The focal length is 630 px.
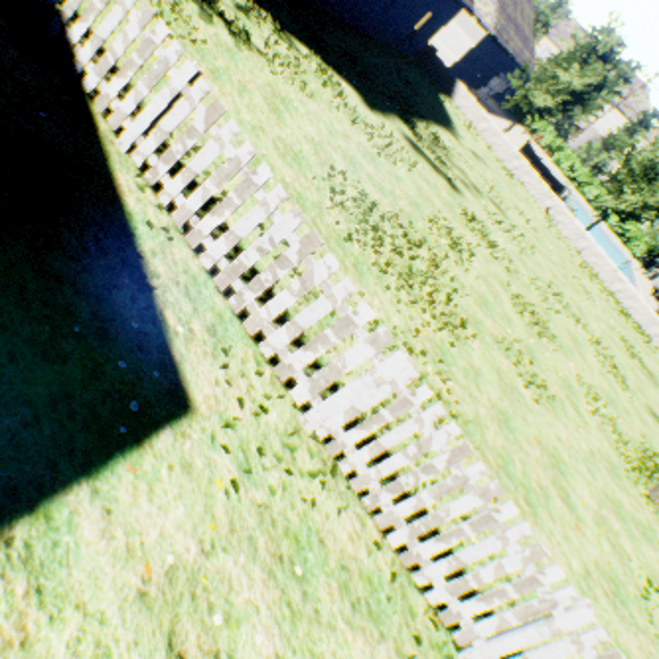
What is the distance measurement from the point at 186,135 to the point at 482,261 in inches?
438

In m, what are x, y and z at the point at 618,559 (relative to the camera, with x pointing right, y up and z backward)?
(4.42, -3.42, -11.06)

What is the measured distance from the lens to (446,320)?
11452 mm

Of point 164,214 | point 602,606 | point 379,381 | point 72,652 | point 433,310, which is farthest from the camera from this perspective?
point 433,310

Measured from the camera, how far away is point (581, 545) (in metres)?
10.2

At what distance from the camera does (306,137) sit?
11468 millimetres

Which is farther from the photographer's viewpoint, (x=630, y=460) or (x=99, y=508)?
(x=630, y=460)

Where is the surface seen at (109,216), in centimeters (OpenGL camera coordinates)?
(-213, 110, -581)

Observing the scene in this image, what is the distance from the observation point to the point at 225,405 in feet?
18.7

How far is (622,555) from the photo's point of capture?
1131cm

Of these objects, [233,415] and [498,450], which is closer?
[233,415]

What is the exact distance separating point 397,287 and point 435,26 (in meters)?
23.1

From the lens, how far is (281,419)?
20.5 ft

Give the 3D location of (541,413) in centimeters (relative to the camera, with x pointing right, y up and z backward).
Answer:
(382, -141, -1244)

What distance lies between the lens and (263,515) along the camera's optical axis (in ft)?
17.6

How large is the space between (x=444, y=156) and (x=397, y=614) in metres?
17.2

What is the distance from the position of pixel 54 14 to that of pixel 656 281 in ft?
182

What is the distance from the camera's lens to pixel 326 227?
9709mm

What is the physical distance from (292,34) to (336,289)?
38.9ft

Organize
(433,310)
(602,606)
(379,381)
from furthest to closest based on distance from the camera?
(433,310) → (602,606) → (379,381)

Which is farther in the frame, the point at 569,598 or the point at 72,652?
the point at 569,598

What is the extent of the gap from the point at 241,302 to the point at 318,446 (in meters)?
1.59

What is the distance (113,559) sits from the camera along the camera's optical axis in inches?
163
